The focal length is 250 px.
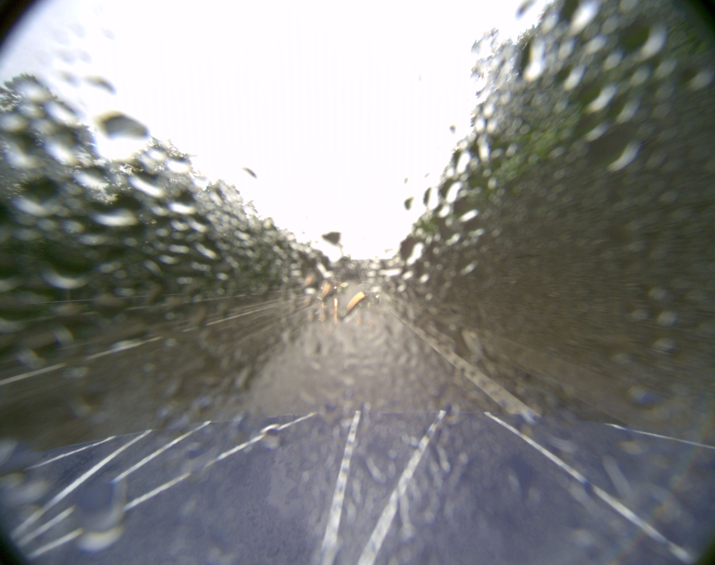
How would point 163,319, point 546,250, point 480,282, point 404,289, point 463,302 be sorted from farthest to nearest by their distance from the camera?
point 404,289 > point 163,319 > point 463,302 > point 480,282 > point 546,250

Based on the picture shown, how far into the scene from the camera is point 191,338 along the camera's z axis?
8.17 meters

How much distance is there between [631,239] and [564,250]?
1.18 metres

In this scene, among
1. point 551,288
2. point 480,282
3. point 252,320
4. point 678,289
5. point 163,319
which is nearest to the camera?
point 678,289

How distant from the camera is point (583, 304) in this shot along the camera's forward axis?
3930mm

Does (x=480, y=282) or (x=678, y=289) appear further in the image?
(x=480, y=282)

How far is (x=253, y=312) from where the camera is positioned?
48.7ft

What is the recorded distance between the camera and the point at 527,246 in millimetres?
5705

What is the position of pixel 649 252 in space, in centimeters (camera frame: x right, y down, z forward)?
(375, -42, 324)

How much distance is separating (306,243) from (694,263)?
258 ft

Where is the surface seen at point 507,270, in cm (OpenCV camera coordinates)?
(372, -38, 627)

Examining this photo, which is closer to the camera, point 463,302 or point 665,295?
point 665,295

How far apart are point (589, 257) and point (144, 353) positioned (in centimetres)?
992

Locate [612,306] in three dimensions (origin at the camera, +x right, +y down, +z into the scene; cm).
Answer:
(354, 29, 350)

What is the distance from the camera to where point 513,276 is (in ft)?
19.4

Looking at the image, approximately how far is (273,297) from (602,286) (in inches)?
865

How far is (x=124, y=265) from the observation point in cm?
2393

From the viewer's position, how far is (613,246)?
12.3 feet

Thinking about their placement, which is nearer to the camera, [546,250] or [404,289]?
[546,250]

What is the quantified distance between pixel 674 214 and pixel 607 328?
61.2 inches

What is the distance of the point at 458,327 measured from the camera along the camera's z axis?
8378 mm

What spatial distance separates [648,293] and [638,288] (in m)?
0.10

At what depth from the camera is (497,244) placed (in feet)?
23.3
